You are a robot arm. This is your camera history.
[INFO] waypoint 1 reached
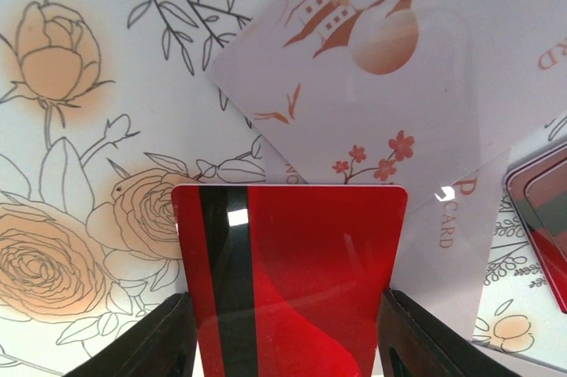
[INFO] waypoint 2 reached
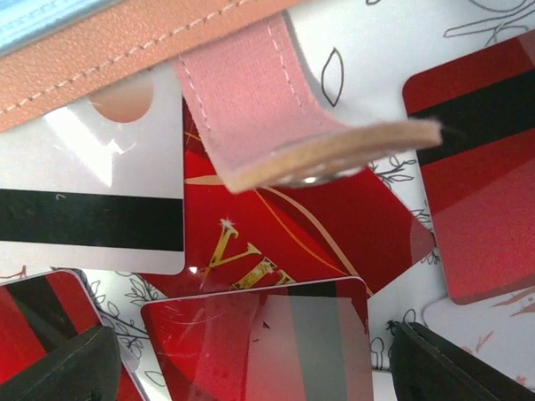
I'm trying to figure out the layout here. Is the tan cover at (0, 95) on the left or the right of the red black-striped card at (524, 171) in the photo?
left
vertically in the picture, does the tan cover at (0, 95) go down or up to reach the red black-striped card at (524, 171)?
down
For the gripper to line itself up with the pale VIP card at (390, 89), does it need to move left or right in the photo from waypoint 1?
right
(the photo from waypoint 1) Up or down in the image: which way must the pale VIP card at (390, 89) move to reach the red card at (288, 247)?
down
